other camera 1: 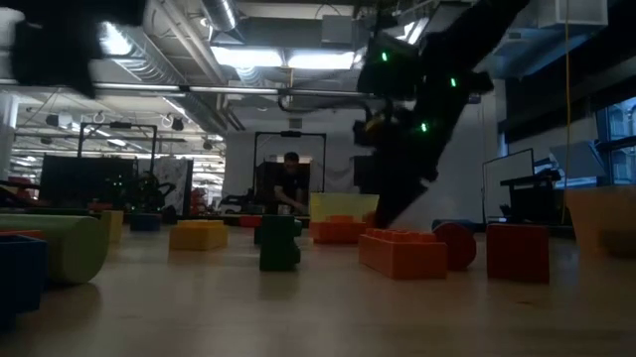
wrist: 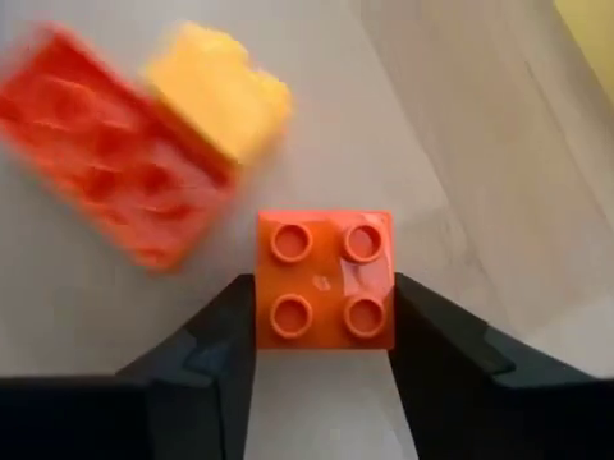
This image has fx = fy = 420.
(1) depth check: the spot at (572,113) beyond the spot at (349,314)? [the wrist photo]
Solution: Yes
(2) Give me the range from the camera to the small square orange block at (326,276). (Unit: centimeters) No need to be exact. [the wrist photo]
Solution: 9 cm
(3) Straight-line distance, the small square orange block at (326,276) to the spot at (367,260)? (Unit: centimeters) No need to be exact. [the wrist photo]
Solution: 1 cm
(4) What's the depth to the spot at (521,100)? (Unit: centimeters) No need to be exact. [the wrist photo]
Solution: 15 cm
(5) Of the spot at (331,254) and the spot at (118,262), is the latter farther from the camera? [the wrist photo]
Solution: Yes
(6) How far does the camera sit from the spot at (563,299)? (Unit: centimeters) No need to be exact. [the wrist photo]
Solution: 14 cm
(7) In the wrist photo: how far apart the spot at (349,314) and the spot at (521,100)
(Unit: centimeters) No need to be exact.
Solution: 11 cm
